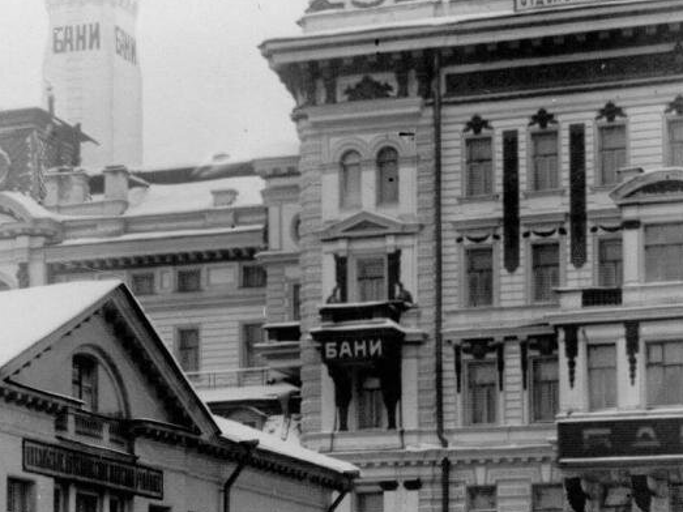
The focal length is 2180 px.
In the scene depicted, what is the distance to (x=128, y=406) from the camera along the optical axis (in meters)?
40.6

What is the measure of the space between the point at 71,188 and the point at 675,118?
83.2 ft

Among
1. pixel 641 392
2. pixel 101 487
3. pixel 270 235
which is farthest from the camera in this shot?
pixel 270 235

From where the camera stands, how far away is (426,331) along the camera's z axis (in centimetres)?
6425

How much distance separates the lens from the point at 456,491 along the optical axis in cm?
6341

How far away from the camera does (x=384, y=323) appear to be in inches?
2501

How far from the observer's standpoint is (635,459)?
197 ft

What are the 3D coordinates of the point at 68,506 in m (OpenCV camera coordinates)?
(-4.84, 4.45, 39.06)

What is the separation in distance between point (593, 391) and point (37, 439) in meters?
26.6

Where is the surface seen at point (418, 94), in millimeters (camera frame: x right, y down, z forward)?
(2290, -4789, 65005)

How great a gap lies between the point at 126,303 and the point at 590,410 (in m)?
24.1

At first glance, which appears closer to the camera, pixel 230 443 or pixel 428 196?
pixel 230 443

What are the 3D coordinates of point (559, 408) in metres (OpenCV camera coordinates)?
(6.19, 4.32, 61.77)

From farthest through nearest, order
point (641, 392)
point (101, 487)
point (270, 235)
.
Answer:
point (270, 235), point (641, 392), point (101, 487)

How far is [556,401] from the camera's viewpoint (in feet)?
206

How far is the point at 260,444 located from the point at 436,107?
788 inches

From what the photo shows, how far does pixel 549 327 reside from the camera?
206ft

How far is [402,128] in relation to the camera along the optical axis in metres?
65.2

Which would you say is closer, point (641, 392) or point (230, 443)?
point (230, 443)

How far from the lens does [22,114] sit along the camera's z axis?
80.9 meters

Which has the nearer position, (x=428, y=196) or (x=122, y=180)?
(x=428, y=196)

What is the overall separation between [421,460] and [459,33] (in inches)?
493

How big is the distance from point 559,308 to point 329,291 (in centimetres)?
723
